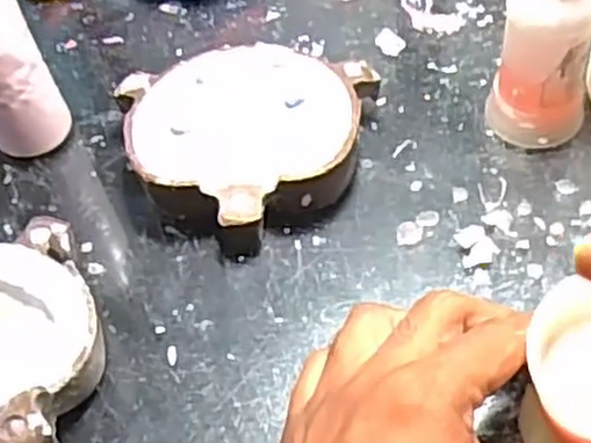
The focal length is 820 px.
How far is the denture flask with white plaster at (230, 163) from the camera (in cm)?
36.5
